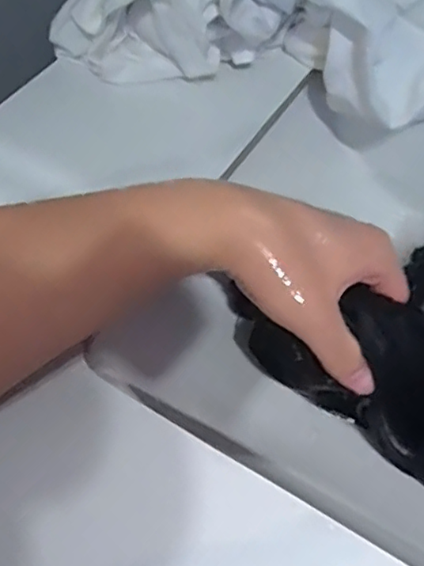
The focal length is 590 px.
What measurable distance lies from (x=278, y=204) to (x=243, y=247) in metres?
0.029

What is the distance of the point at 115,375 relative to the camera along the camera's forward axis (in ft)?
1.141

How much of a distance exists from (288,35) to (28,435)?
33.1cm

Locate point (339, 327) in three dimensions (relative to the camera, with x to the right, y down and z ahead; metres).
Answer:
(0.069, 0.024, 0.320)

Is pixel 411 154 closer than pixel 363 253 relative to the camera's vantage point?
No

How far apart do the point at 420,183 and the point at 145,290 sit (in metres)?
0.294

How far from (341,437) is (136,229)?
0.670ft

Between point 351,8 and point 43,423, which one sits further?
point 351,8

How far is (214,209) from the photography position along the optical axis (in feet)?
0.967

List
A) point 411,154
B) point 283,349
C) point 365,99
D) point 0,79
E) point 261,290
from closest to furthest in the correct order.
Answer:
point 261,290 < point 283,349 < point 365,99 < point 411,154 < point 0,79

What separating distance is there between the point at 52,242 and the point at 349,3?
0.245 m

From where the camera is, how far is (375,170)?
1.608 ft

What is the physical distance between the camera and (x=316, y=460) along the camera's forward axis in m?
0.386

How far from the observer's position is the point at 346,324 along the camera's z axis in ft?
1.050

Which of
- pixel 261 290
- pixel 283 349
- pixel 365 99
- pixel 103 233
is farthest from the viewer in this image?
pixel 365 99

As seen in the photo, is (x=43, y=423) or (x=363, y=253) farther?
(x=363, y=253)

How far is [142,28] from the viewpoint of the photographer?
0.423 meters

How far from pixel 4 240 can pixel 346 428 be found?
247mm

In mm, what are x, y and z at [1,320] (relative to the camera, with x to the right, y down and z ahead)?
(-95, 16, 274)

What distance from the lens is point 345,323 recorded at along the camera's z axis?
0.320m

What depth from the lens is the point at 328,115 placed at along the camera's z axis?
0.469m

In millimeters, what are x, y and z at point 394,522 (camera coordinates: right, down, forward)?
(110, 144, 364)

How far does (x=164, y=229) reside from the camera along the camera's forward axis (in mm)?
289
